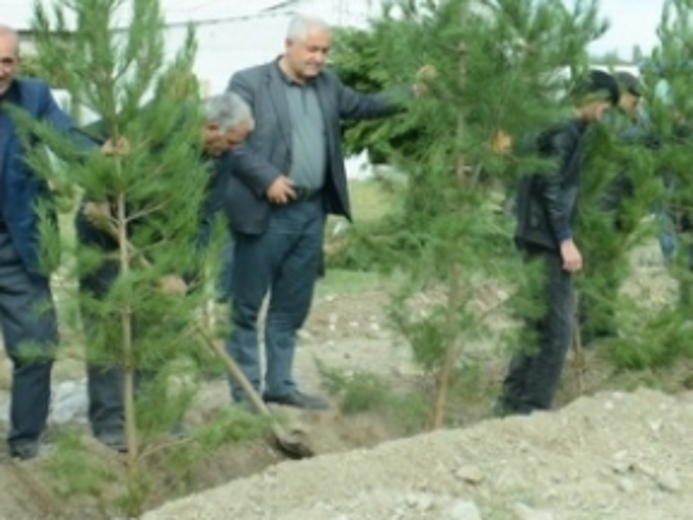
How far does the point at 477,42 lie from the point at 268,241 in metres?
1.37

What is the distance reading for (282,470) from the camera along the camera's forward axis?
7.77m

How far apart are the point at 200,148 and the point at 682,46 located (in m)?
3.79

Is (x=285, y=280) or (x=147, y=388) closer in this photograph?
(x=147, y=388)

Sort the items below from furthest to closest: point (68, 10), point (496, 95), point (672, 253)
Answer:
point (672, 253)
point (496, 95)
point (68, 10)

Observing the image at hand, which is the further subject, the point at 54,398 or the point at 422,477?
the point at 54,398

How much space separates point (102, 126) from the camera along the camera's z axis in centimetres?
736

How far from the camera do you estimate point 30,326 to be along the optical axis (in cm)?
815

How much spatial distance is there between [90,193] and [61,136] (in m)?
0.25

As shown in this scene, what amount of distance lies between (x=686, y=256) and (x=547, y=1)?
2.46 meters

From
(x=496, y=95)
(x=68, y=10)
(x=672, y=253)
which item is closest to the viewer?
(x=68, y=10)

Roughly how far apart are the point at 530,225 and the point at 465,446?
149 centimetres

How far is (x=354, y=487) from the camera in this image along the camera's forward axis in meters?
7.68

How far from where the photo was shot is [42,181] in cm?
772

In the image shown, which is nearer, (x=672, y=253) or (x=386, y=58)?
(x=386, y=58)

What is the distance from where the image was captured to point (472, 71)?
8722 mm

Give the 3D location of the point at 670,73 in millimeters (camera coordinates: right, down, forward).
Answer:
(1826, -1051, 10692)

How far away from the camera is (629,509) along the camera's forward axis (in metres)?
7.66

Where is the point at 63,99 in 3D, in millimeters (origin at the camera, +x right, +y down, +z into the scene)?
(-1190, -686, 8341)

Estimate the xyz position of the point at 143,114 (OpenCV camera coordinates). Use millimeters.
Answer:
(-751, -547, 7282)

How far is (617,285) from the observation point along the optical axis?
10113mm

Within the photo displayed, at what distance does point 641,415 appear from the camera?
30.1 ft

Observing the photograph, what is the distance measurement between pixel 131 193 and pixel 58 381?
370 centimetres
